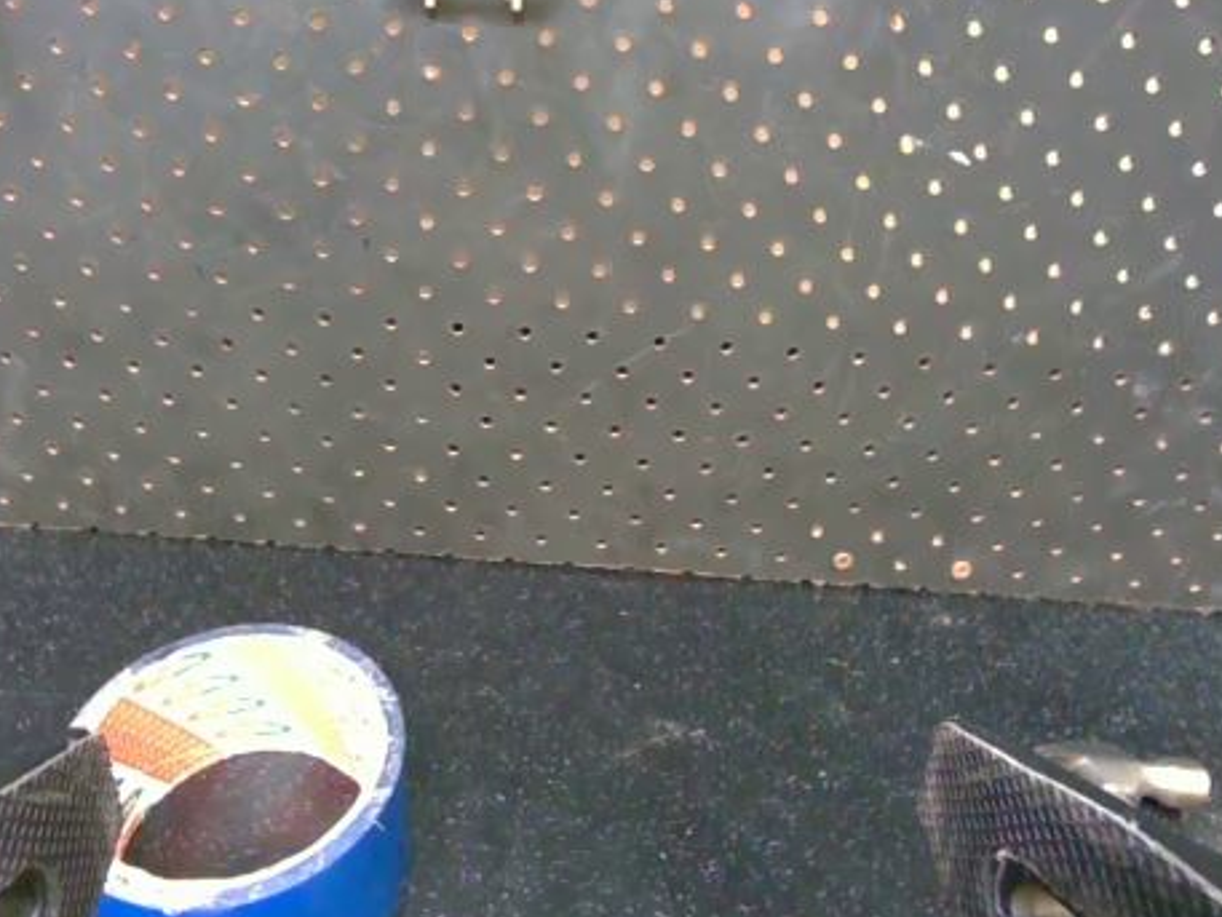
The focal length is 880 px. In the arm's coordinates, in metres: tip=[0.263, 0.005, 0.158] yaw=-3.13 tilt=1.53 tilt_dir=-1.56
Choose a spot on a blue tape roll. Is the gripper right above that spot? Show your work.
Blue tape roll: pixel (316, 904)
Going straight down, the gripper lands: below the image
Gap right in the image: about -0.040 m
Gap up in the image: about 0.050 m
Image right, in the arm's axes = (cos(yaw), sin(yaw)) = (cos(-3.13), sin(-3.13)) = (-1.000, -0.012)
Image up, in the arm's axes = (-sin(yaw), cos(yaw)) = (0.012, -1.000)
Move = gap right * image right + gap up * image up = -0.040 * (-1.000, -0.012) + 0.050 * (0.012, -1.000) = (0.041, -0.050) m
New position = tip + move = (0.263, 0.005) + (0.041, -0.050) = (0.304, -0.045) m
Length of the move = sqrt(0.041^2 + (-0.050)^2) = 0.065 m
Lined up (within 0.02 m)? 0.065 >= 0.02, so no
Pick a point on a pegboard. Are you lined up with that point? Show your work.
Pegboard: pixel (779, 282)
Going straight down, the gripper lands: below the image
Gap right in the image: about 0.092 m
Gap up in the image: about 0.245 m
Image right, in the arm's axes = (cos(yaw), sin(yaw)) = (cos(-3.13), sin(-3.13)) = (-1.000, -0.012)
Image up, in the arm's axes = (-sin(yaw), cos(yaw)) = (0.012, -1.000)
Move = gap right * image right + gap up * image up = 0.092 * (-1.000, -0.012) + 0.245 * (0.012, -1.000) = (-0.089, -0.246) m
New position = tip + move = (0.263, 0.005) + (-0.089, -0.246) = (0.174, -0.241) m
Length of the move = sqrt((-0.089)^2 + (-0.246)^2) = 0.262 m
Lined up (within 0.02 m)? 0.262 >= 0.02, so no
